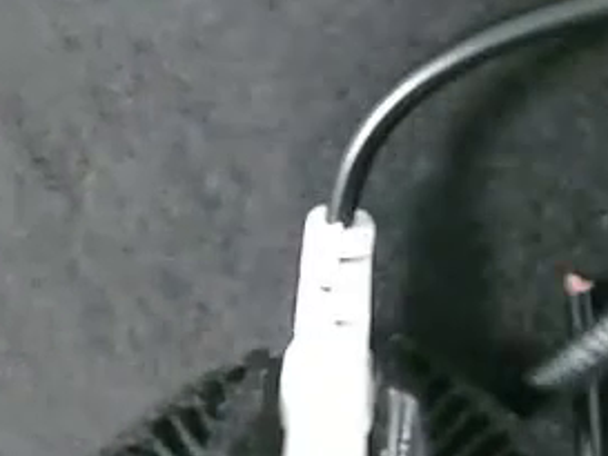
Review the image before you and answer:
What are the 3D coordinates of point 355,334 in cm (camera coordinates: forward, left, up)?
(11.9, -0.6, -1.3)

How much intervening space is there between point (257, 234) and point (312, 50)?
0.026 metres

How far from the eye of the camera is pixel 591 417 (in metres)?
0.118

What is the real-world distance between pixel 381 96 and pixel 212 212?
0.030 meters

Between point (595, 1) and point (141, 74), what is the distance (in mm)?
59

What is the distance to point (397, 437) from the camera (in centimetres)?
11.6

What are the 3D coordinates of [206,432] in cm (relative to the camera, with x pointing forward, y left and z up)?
(11.3, 1.1, -2.3)

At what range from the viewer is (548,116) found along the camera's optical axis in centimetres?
10.9

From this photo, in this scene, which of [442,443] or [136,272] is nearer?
[442,443]

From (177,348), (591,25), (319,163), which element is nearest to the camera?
(591,25)

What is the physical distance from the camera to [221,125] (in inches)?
5.06

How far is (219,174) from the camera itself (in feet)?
0.430

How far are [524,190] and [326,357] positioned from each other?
0.099 ft

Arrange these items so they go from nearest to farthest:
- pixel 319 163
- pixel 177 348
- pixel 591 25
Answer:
pixel 591 25, pixel 319 163, pixel 177 348

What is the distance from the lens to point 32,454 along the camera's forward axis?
0.165 metres

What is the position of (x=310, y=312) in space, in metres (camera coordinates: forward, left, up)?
(0.120, -0.001, -0.010)

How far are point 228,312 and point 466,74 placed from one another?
0.158ft

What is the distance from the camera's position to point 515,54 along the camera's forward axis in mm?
109

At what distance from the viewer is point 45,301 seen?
0.153m

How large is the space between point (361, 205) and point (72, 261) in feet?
0.156

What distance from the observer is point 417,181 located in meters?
0.119

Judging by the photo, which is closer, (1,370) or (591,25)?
(591,25)

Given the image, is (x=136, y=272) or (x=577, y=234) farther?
(x=136, y=272)
